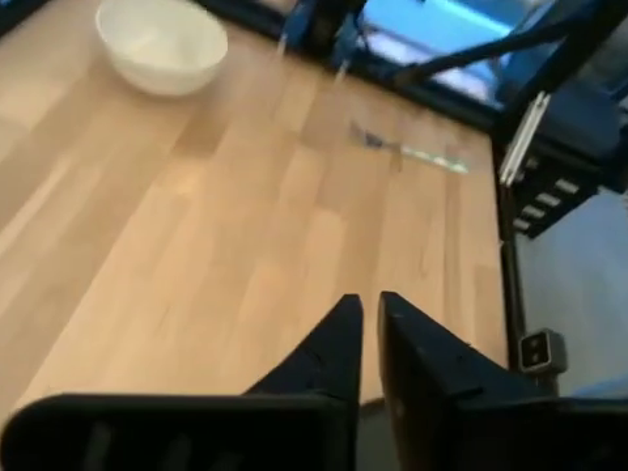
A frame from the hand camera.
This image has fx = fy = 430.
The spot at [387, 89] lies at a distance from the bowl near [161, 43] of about 0.376 metres.
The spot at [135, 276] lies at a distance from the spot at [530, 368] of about 0.450 metres.
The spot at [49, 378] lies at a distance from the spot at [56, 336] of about 0.036 metres.
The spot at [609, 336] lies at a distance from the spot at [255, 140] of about 1.597 metres.
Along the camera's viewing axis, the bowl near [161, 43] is 0.584 metres out.
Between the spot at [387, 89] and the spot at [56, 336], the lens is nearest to the spot at [56, 336].
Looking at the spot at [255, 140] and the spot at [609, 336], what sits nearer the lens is the spot at [255, 140].
